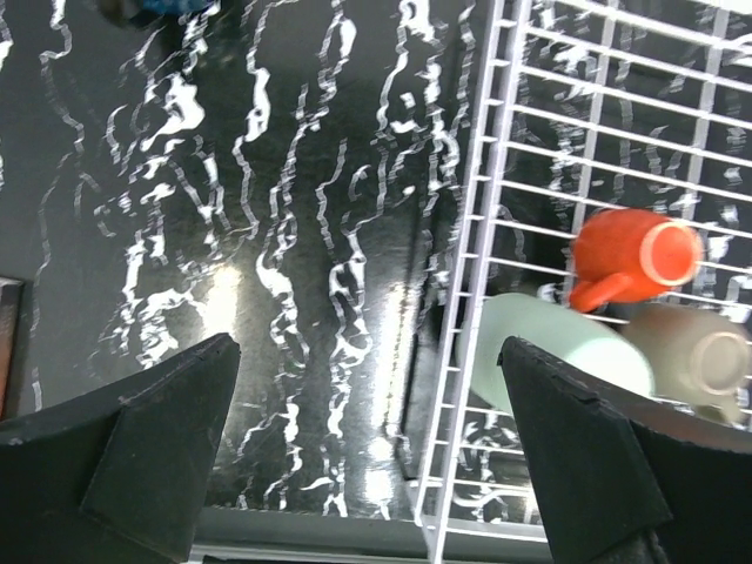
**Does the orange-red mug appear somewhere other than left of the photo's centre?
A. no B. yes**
B

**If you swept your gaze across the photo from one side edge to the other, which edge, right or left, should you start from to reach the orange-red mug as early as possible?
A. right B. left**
A

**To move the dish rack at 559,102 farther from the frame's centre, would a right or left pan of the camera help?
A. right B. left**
B

